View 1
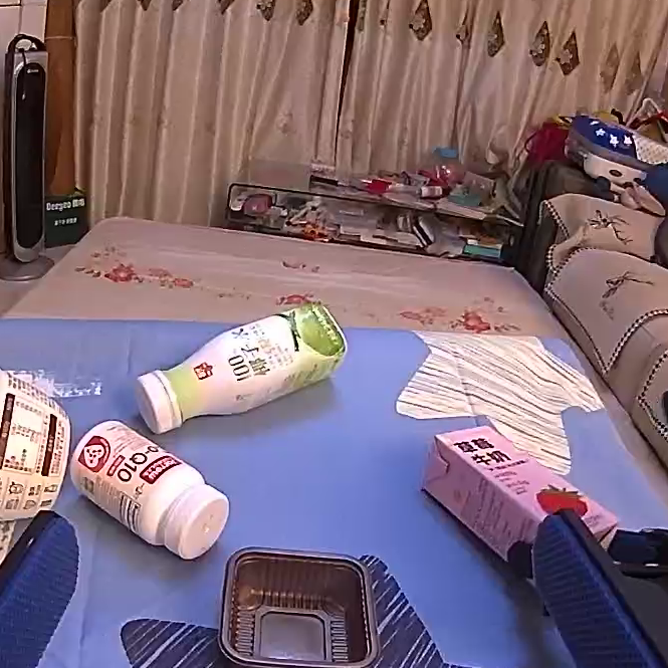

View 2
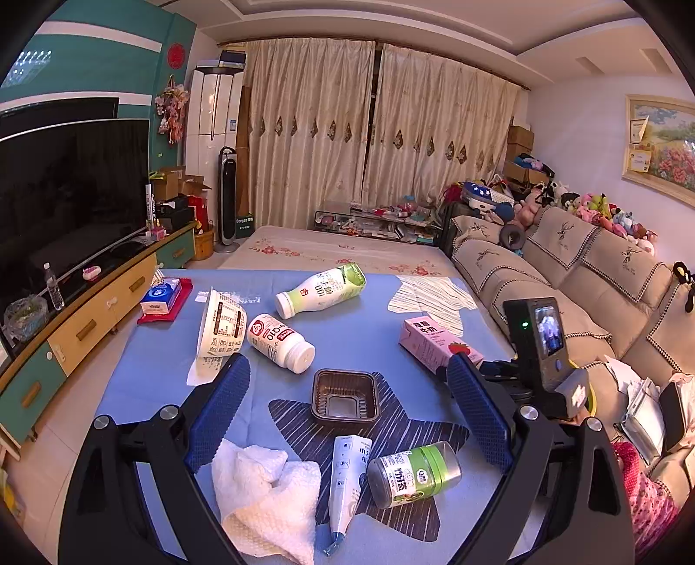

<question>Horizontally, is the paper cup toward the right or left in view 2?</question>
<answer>Left.</answer>
